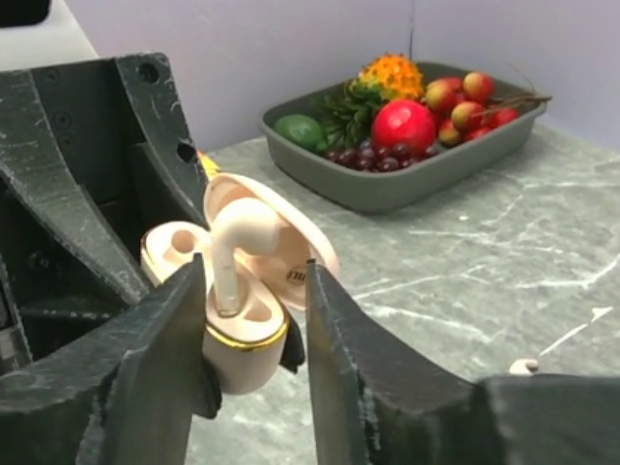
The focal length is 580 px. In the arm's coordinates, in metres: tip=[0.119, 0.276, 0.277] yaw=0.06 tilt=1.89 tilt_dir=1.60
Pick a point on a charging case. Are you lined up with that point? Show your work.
Charging case: pixel (244, 344)
Where the gripper would land if it went straight down: (255, 296)
Offset right in the image ~ -0.003 m
Offset up in the image ~ -0.012 m
Image right, in the arm's axes = (cos(yaw), sin(yaw)) = (cos(0.06), sin(0.06)) = (0.998, 0.060)
Image up, in the arm's axes = (-sin(yaw), cos(yaw)) = (-0.060, 0.998)
Move = offset right * image right + offset up * image up = -0.003 * (0.998, 0.060) + (-0.012) * (-0.060, 0.998) = (-0.002, -0.012) m
Goal = tip + move = (0.119, 0.276) + (-0.002, -0.012) = (0.117, 0.264) m
Length of the move = sqrt((-0.002)**2 + (-0.012)**2) = 0.012 m
Lined up (within 0.02 m)? 0.012 < 0.02, so yes
